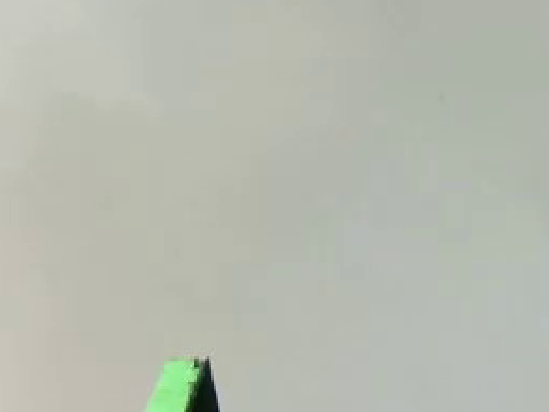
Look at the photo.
- For my depth test, please say which of the spot at (201, 22) and the spot at (496, 287) is the farther object.
[A] the spot at (201, 22)
[B] the spot at (496, 287)
- [A] the spot at (201, 22)
- Estimate depth: the spot at (180, 107).
[A] 8.2 inches
[B] 12.5 inches
[C] 19.1 inches
[D] 5.3 inches
- [C] 19.1 inches
- Estimate depth: the spot at (114, 97).
[A] 39.6 inches
[B] 10.0 inches
[C] 19.9 inches
- [C] 19.9 inches
- Who's farther from the camera here, the spot at (545, 75) or the spot at (56, 118)?
[A] the spot at (545, 75)
[B] the spot at (56, 118)
- [B] the spot at (56, 118)
- I need the actual distance from the spot at (201, 22) to the spot at (180, 107), not the on-screen one.
[A] 1.2 inches
[B] 0.5 inches
[C] 2.5 inches
- [C] 2.5 inches
